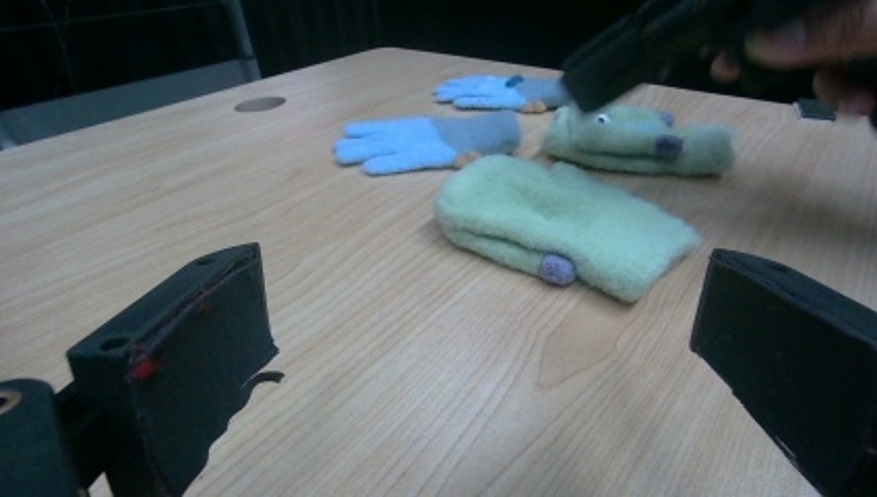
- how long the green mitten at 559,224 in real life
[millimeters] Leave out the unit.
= 107
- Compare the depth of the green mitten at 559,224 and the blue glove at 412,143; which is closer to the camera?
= green mitten
